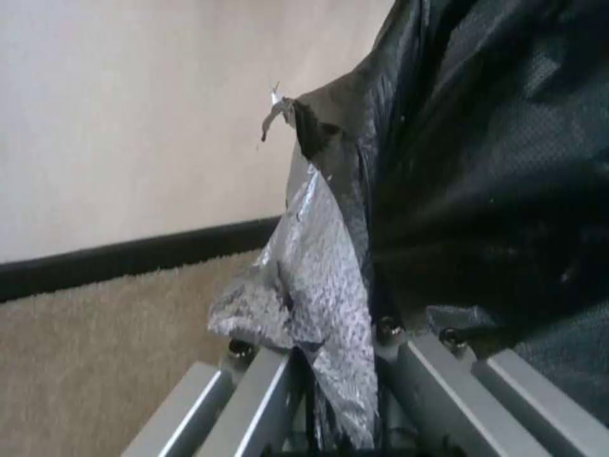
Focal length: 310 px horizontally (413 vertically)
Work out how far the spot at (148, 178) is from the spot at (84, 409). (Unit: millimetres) 240
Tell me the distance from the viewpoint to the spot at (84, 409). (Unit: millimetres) 396
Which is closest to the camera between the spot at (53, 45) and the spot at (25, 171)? spot at (53, 45)
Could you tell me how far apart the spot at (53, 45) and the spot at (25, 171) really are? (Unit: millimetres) 131
